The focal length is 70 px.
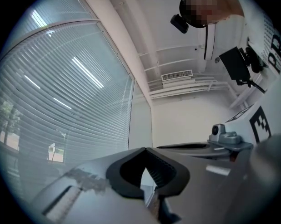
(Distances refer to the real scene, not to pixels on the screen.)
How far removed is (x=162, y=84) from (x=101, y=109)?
2032 millimetres

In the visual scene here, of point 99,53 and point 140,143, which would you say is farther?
point 140,143

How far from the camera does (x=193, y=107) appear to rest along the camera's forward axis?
79.68 inches

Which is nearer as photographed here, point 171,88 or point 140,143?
point 140,143

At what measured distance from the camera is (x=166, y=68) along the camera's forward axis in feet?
6.843

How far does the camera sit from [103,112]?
58.4 centimetres

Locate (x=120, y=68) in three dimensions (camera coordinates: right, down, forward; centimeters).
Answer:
(-31.8, -67.7, 94.0)

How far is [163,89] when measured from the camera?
6.849ft

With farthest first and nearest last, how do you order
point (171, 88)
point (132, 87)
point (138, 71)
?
point (171, 88), point (138, 71), point (132, 87)

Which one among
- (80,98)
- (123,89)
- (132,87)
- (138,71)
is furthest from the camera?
(138,71)

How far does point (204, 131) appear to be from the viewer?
1.619m

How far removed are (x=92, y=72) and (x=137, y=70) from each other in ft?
4.138

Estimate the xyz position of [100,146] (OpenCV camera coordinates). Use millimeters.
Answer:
(-324, 277, 484)

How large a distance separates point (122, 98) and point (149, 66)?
1.913 meters

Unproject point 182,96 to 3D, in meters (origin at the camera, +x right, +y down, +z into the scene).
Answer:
(1.588, -0.623, 2.340)

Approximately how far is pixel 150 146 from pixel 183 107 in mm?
1702

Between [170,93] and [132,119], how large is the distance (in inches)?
67.43

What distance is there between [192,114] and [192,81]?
1.106m

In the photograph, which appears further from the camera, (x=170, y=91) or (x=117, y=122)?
(x=170, y=91)

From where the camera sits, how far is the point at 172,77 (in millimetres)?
1844

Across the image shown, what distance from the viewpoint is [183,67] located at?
1950mm

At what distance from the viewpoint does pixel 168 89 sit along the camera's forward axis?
2.044 m

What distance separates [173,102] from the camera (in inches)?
92.21
